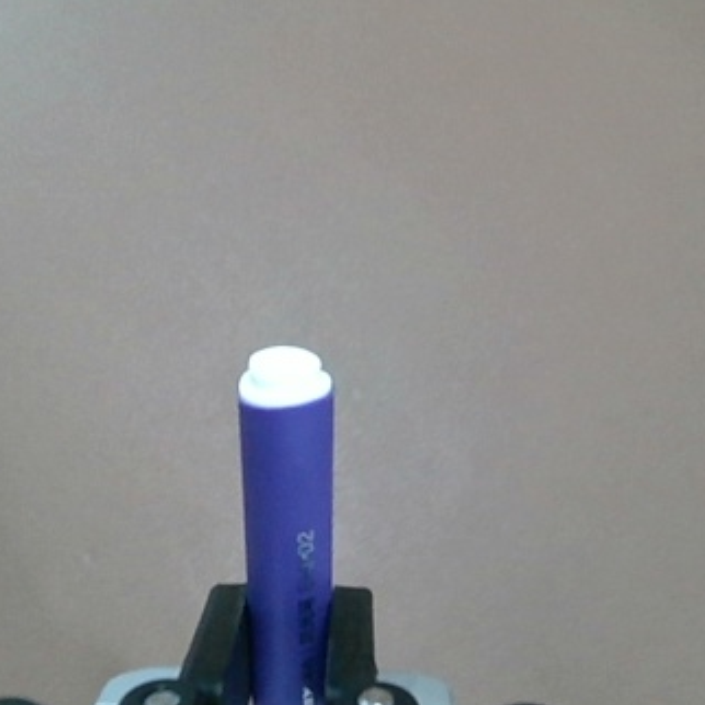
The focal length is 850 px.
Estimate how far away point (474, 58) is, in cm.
42.0
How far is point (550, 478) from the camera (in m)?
0.328
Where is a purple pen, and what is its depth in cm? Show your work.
Position in the image: (283, 388)
Edges: (248, 591), (331, 591)
Size in the image = 331 - 248 = 83 px
Physical size ≈ 1.4 cm
Depth = focal length · physical size / size in the image = 850 · 1.4 / 83 = 14.3 cm
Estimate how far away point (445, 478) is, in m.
0.323
